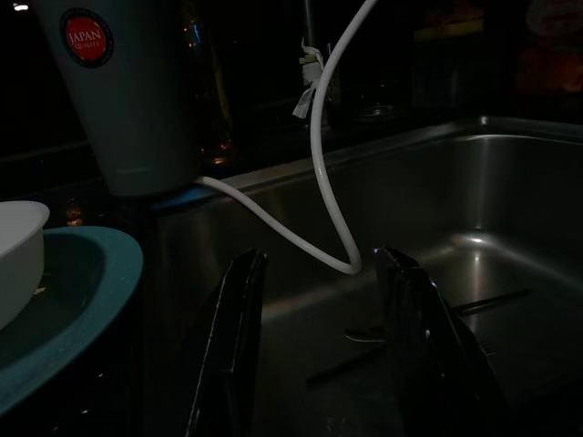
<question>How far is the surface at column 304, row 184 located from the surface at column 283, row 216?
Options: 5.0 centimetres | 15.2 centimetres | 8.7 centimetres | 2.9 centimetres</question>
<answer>5.0 centimetres</answer>
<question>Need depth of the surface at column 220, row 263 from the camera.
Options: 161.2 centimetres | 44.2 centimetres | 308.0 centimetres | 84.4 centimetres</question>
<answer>44.2 centimetres</answer>
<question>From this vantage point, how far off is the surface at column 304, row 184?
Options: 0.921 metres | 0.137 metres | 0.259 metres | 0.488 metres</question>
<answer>0.488 metres</answer>
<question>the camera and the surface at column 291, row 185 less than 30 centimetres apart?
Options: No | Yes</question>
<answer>No</answer>
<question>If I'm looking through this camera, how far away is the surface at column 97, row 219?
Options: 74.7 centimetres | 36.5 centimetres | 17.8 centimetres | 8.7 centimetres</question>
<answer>36.5 centimetres</answer>
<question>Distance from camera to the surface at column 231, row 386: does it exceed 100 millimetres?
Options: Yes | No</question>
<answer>No</answer>
